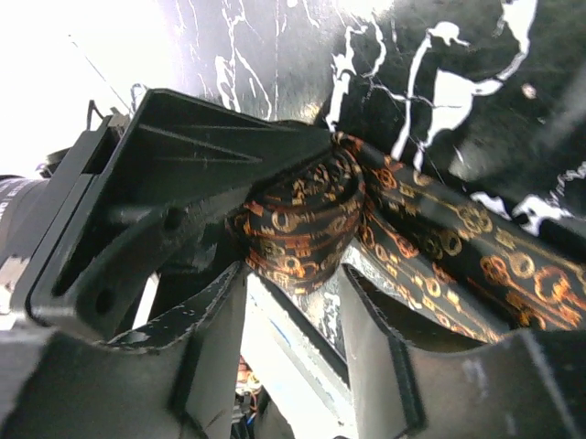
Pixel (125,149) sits 123mm from the camera.
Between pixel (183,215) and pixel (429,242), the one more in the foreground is pixel (183,215).
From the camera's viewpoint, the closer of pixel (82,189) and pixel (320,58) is pixel (82,189).
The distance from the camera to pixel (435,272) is 140mm.
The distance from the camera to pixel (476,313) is 130mm.
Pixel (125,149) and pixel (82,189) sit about 21mm from each other.
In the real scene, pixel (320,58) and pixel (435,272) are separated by 98mm, point to point.
